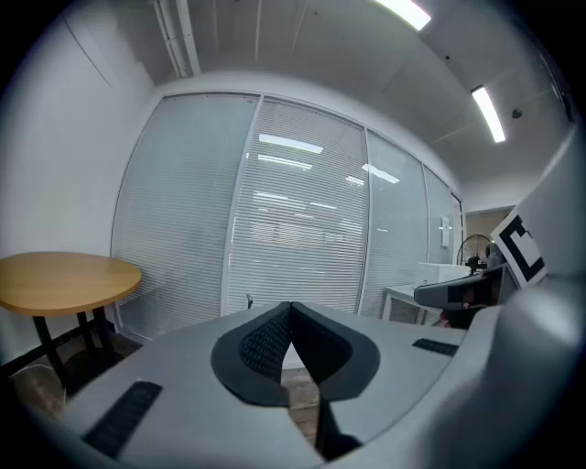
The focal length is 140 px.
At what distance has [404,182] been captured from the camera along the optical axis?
1.076 metres

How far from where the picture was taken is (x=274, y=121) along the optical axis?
0.811m

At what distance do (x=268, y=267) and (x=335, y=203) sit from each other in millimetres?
592

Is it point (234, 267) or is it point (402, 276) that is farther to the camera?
point (402, 276)

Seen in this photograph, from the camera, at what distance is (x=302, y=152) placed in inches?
33.43

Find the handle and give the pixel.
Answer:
(249, 299)

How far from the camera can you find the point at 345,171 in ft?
3.014

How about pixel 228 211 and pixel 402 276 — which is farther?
pixel 402 276

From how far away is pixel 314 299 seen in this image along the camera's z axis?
832mm

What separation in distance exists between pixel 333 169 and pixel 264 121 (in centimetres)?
59.8

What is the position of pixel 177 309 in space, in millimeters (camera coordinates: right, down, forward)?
(-690, 453, 627)

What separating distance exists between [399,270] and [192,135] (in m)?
1.902

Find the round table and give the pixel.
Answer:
[65, 278]

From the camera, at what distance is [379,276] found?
3.129ft

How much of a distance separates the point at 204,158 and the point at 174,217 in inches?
15.55

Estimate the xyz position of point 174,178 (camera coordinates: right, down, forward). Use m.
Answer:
(-0.714, -0.339, 0.656)

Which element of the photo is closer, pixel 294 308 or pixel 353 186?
pixel 294 308

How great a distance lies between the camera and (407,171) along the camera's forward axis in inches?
43.39

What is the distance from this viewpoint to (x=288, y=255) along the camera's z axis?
31.70 inches
